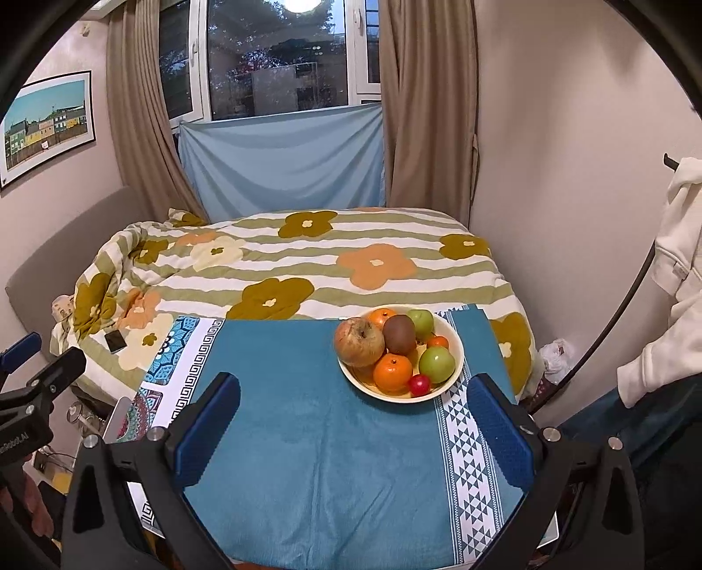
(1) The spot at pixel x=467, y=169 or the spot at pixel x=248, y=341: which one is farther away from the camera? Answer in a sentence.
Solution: The spot at pixel x=467, y=169 is the more distant one.
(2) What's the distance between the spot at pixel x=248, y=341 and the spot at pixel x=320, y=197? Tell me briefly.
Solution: Roughly 1.34 m in a straight line.
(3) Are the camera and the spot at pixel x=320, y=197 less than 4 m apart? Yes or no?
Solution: yes
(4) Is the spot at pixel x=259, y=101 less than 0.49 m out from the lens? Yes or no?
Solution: no
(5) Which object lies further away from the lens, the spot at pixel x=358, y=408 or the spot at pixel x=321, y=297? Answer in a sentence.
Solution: The spot at pixel x=321, y=297 is deeper.
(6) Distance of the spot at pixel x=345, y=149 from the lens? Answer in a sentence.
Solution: I'd say 1.42 m.
